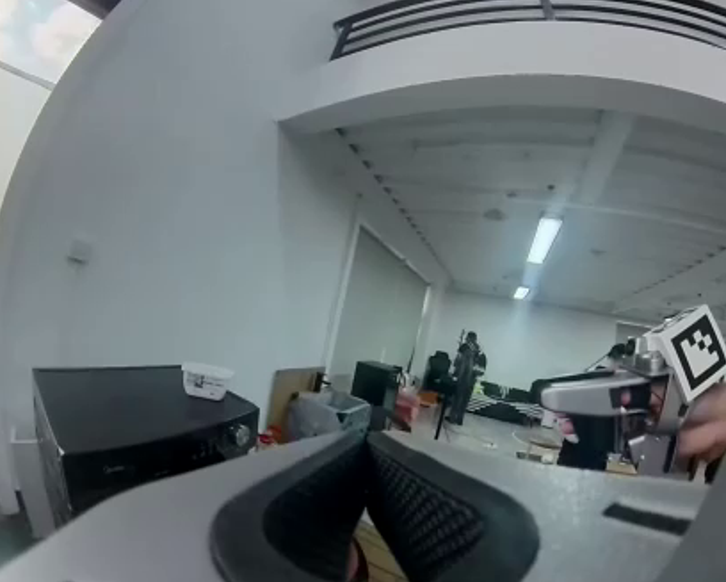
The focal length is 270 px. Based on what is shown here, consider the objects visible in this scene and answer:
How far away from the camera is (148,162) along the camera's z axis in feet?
3.326

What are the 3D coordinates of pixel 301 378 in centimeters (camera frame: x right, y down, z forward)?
(-52.7, 74.5, 219.1)

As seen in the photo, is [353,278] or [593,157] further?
[353,278]

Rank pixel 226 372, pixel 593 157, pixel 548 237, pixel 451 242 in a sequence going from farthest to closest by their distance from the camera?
pixel 451 242, pixel 548 237, pixel 593 157, pixel 226 372

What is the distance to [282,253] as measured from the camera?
190.0cm

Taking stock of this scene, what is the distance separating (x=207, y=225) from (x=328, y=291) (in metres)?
1.288

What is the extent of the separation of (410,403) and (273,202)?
9.690 feet

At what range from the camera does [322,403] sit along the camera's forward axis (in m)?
2.139

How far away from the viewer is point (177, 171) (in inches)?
45.35

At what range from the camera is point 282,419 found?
202.6cm

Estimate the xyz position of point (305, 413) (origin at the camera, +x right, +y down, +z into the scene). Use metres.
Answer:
(-0.467, 0.984, 2.000)

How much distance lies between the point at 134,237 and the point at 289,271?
1.095 metres

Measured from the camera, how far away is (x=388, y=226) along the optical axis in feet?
10.945

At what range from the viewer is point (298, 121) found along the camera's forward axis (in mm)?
1631

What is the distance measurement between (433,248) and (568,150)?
122.14 inches

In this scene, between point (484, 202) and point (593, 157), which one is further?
point (484, 202)

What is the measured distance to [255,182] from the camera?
160.1 cm

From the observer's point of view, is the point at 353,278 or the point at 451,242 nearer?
the point at 353,278

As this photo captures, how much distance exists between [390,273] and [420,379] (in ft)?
9.621

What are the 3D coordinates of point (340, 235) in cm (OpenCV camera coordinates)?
(-21.3, -53.1, 254.2)

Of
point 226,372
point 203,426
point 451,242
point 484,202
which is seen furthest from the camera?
point 451,242

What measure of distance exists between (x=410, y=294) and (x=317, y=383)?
3010 mm

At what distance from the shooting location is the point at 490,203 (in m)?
2.654
